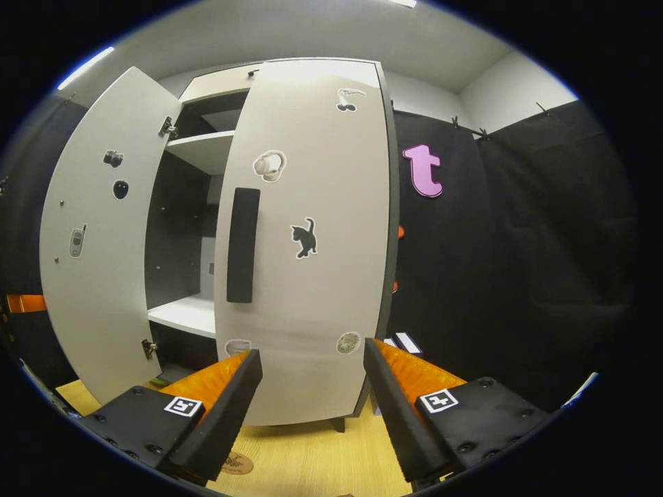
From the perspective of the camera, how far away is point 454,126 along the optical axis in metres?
0.93

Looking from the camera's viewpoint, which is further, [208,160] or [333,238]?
[208,160]

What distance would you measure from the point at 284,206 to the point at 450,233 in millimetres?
799

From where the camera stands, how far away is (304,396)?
347 mm

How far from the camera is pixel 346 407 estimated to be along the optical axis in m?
0.37

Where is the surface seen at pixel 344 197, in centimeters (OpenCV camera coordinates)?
(2.4, -9.7, 36.2)

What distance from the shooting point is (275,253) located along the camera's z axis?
34.2 cm

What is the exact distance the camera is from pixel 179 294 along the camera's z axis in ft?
1.66

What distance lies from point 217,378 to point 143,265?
0.43m

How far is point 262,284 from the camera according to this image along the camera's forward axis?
1.099 ft

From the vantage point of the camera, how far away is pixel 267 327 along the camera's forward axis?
33.4 centimetres

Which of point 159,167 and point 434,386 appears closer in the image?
point 434,386

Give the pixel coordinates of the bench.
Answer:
(313,463)

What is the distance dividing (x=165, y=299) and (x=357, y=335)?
47.5 cm

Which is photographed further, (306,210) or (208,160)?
(208,160)

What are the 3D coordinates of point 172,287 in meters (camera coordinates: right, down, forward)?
(-0.421, 0.117, 0.467)

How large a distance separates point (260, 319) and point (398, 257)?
0.67m

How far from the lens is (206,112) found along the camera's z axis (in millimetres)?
439
